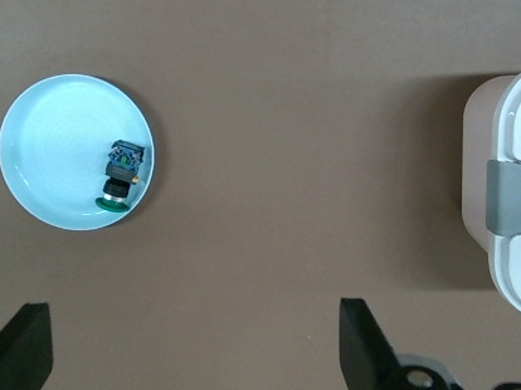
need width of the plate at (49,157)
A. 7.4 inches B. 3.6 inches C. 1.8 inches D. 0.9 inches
A

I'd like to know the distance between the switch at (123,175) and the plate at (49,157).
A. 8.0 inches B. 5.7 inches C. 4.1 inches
C

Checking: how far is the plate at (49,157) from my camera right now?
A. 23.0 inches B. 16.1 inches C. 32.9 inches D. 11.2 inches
A

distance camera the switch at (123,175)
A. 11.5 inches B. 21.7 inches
B

